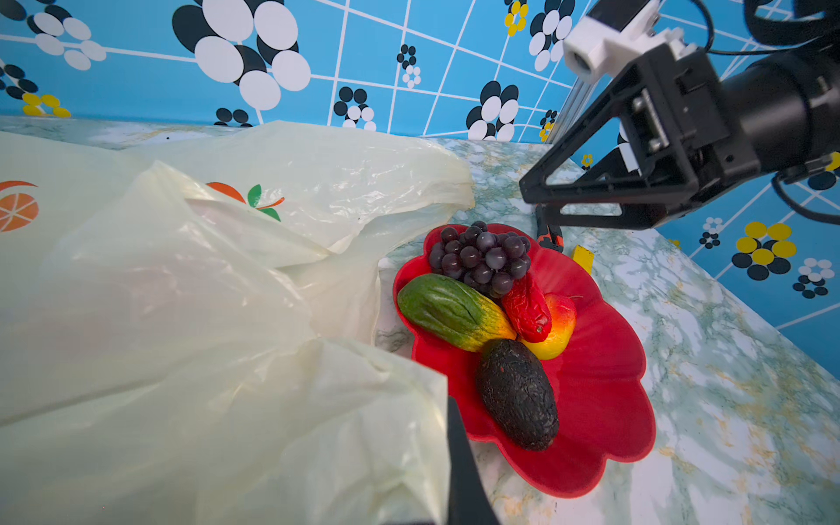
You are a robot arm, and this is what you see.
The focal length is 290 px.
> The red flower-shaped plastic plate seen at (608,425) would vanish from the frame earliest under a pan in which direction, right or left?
left
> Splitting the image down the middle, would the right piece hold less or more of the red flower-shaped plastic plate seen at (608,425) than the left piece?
more
